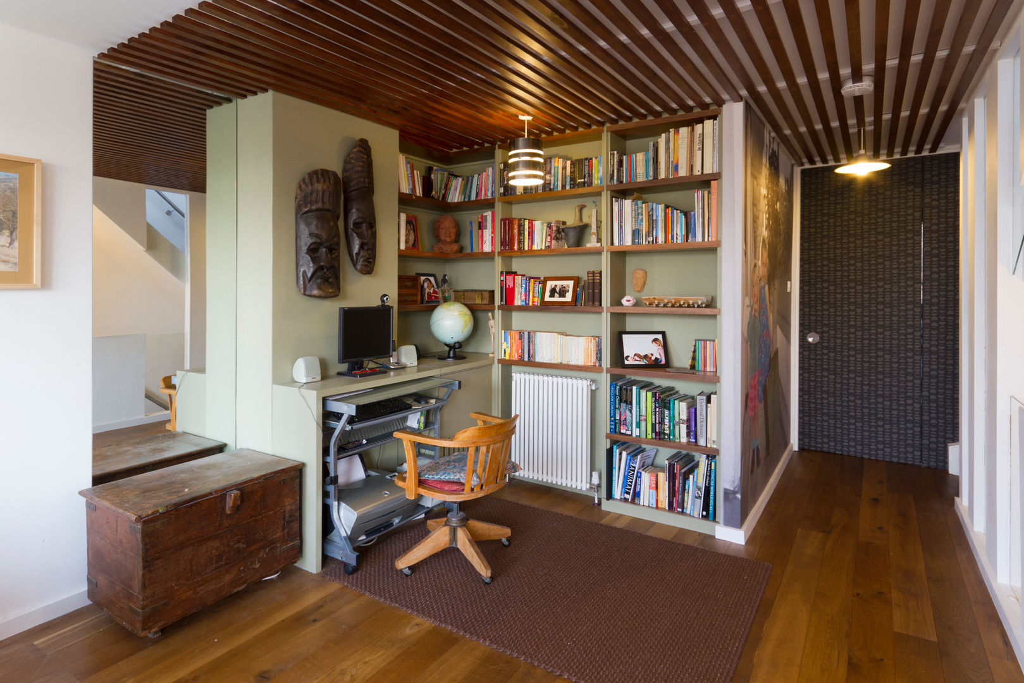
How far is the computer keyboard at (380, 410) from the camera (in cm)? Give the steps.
Edge pixels: (350, 419), (411, 406)
Actual size ≈ 35.9 cm
Apparent size = sqrt((411 - 350)^2 + (419 - 406)^2) = 62 px
Focal length ≈ 580 px
Distance from the camera = focal length * actual size / apparent size = 580 * 35.9 / 62 = 335.8 cm
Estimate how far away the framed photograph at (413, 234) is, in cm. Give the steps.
Edge pixels: (412, 214), (412, 249)
Actual size ≈ 26.4 cm
Apparent size = 249 - 214 = 35 px
Distance from the camera = focal length * actual size / apparent size = 580 * 26.4 / 35 = 437.5 cm
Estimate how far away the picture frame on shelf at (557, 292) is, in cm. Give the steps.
Edge pixels: (543, 290), (577, 290)
Actual size ≈ 24.8 cm
Apparent size = 577 - 543 = 34 px
Distance from the camera = focal length * actual size / apparent size = 580 * 24.8 / 34 = 423.1 cm
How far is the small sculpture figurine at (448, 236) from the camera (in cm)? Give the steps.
Edge pixels: (447, 213), (447, 253)
Actual size ≈ 31.9 cm
Apparent size = 253 - 213 = 40 px
Distance from the camera = focal length * actual size / apparent size = 580 * 31.9 / 40 = 462.6 cm
